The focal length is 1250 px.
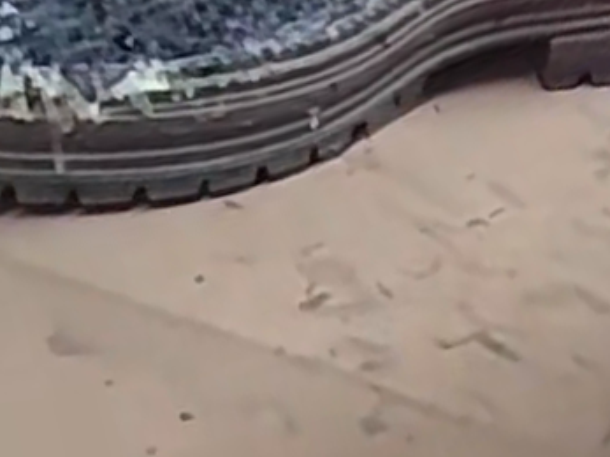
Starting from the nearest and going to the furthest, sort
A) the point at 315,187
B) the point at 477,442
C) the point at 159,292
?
1. the point at 477,442
2. the point at 159,292
3. the point at 315,187

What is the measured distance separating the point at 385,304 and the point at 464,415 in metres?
0.036

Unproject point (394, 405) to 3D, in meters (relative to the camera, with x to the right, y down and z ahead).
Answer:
(0.017, 0.032, 0.231)

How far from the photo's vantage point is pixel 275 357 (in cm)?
24.0

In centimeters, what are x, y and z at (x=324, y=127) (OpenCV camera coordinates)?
(0.4, -2.3, 29.0)

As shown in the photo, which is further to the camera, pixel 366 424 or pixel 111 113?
pixel 111 113

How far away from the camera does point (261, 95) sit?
0.909ft

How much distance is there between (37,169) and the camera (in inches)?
10.38

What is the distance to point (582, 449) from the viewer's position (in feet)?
0.742

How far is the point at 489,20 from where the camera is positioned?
317 mm

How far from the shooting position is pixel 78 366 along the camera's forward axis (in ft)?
0.781

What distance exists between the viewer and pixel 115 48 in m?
0.300

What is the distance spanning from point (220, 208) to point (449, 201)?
0.053 metres

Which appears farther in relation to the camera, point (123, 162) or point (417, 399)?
point (123, 162)

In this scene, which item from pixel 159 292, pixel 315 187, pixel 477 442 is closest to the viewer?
pixel 477 442

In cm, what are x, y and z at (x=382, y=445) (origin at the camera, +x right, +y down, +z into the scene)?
(1.4, 3.9, 22.4)

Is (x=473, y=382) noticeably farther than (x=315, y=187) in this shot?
No

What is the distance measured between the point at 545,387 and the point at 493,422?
1.7cm

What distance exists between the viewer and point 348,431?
0.226m

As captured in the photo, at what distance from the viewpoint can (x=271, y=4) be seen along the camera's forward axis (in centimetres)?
32.2

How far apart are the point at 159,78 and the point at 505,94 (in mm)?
107

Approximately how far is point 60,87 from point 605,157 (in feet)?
0.442

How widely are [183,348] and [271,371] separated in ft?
0.058
